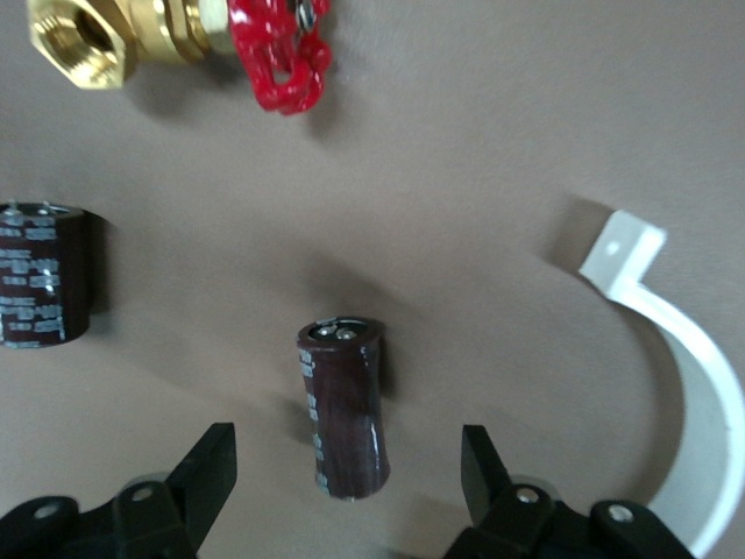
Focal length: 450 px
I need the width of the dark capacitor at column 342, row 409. My estimate is 26 mm.
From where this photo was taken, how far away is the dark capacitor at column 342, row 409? Approximately 156 mm.
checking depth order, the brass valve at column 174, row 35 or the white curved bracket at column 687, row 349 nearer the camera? The nearer one is the brass valve.
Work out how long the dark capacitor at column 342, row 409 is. Approximately 67 mm.
